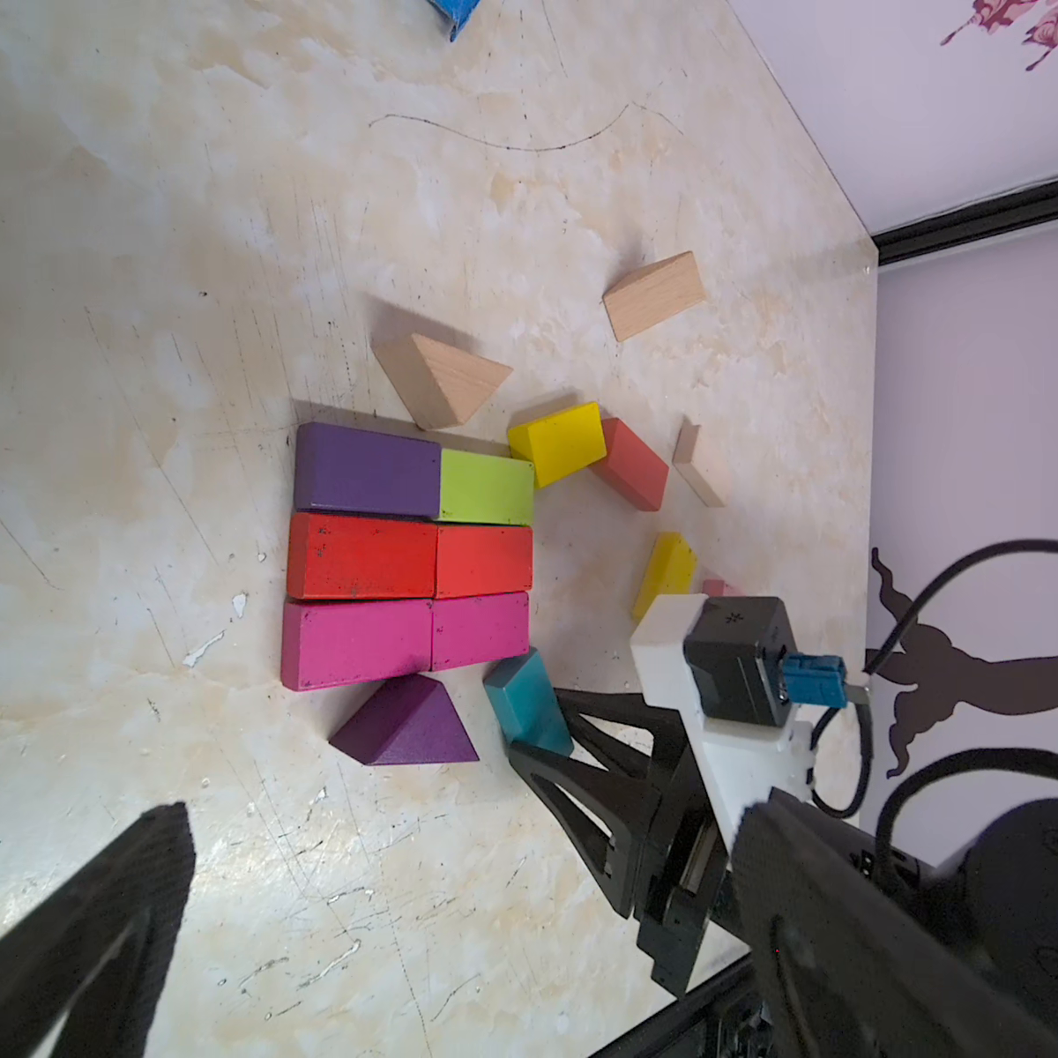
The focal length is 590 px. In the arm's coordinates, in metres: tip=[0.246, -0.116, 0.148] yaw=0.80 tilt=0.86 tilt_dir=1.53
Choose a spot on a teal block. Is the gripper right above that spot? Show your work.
Teal block: at (525, 700)
Where the gripper would land: (186, 690)
Gap right in the picture ≈ 0.154 m
Gap up in the picture ≈ -0.025 m
Picture right, in the arm's axes = (cos(yaw), sin(yaw)) = (cos(0.80), sin(0.80)) = (0.697, 0.717)
Picture up, in the arm's axes = (-sin(yaw), cos(yaw)) = (-0.717, 0.697)
Move = gap right · picture right + gap up · picture up = 0.154 · (0.697, 0.717) + (-0.025) · (-0.717, 0.697) = (0.125, 0.093) m
Target = tip + move = (0.246, -0.116) + (0.125, 0.093) = (0.371, -0.023) m
Length of the move = √(0.125² + 0.093²) = 0.156 m
Lined up (within 0.02 m)? 0.156 ≥ 0.02, so no
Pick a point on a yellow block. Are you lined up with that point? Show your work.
Yellow block: at (555, 443)
Where the gripper would land: (186, 690)
Gap right in the picture ≈ 0.174 m
Gap up in the picture ≈ 0.095 m
Picture right, in the arm's axes = (cos(yaw), sin(yaw)) = (cos(0.80), sin(0.80)) = (0.697, 0.717)
Picture up, in the arm's axes = (-sin(yaw), cos(yaw)) = (-0.717, 0.697)
Move = gap right · picture right + gap up · picture up = 0.174 · (0.697, 0.717) + 0.095 · (-0.717, 0.697) = (0.053, 0.191) m
Target = tip + move = (0.246, -0.116) + (0.053, 0.191) = (0.299, 0.075) m
Length of the move = √(0.053² + 0.191²) = 0.198 m
Lined up (within 0.02 m)? 0.198 ≥ 0.02, so no
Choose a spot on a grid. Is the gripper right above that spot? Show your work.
Grid: at (409, 554)
Where the gripper would land: (186, 690)
Gap right in the picture ≈ 0.083 m
Gap up in the picture ≈ 0.043 m
Picture right, in the arm's axes = (cos(yaw), sin(yaw)) = (cos(0.80), sin(0.80)) = (0.697, 0.717)
Picture up, in the arm's axes = (-sin(yaw), cos(yaw)) = (-0.717, 0.697)
Move = gap right · picture right + gap up · picture up = 0.083 · (0.697, 0.717) + 0.043 · (-0.717, 0.697) = (0.027, 0.089) m
Target = tip + move = (0.246, -0.116) + (0.027, 0.089) = (0.273, -0.027) m
Length of the move = √(0.027² + 0.089²) = 0.093 m
Lined up (within 0.02 m)? 0.093 ≥ 0.02, so no
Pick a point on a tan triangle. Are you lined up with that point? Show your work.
Tan triangle: at (443, 381)
Where the gripper would land: (186, 690)
Gap right in the picture ≈ 0.086 m
Gap up in the picture ≈ 0.108 m
Picture right, in the arm's axes = (cos(yaw), sin(yaw)) = (cos(0.80), sin(0.80)) = (0.697, 0.717)
Picture up, in the arm's axes = (-sin(yaw), cos(yaw)) = (-0.717, 0.697)
Move = gap right · picture right + gap up · picture up = 0.086 · (0.697, 0.717) + 0.108 · (-0.717, 0.697) = (-0.017, 0.137) m
Target = tip + move = (0.246, -0.116) + (-0.017, 0.137) = (0.229, 0.021) m
Length of the move = √((-0.017)² + 0.137²) = 0.138 m
Lined up (within 0.02 m)? 0.138 ≥ 0.02, so no
